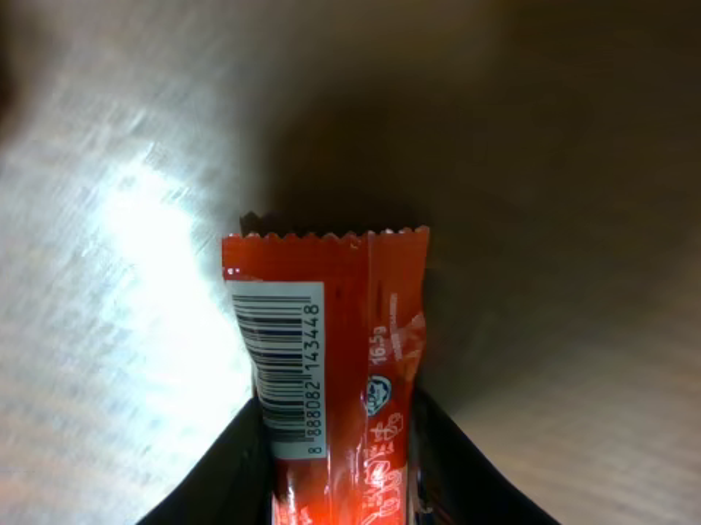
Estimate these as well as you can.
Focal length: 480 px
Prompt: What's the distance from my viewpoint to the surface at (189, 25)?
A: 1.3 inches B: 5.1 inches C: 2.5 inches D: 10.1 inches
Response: C

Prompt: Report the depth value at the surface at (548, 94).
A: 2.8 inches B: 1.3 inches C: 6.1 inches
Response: A

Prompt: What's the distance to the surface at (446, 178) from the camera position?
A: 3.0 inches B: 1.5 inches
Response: A

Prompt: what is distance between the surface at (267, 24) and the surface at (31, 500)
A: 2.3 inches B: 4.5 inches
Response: B

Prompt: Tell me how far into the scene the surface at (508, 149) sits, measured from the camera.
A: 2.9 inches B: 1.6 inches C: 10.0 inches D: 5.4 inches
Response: A

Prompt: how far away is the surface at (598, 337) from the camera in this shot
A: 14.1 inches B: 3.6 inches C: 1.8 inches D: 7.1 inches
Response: B

